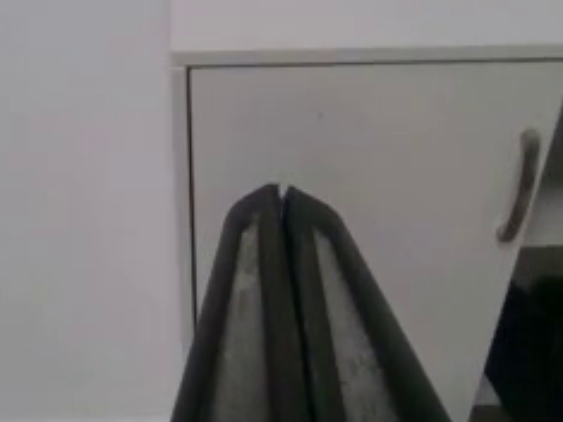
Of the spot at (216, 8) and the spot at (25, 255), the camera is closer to the spot at (216, 8).
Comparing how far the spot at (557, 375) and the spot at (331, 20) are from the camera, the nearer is the spot at (331, 20).
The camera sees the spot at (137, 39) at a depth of 72.7cm.
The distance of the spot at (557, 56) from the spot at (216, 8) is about 20.6cm.
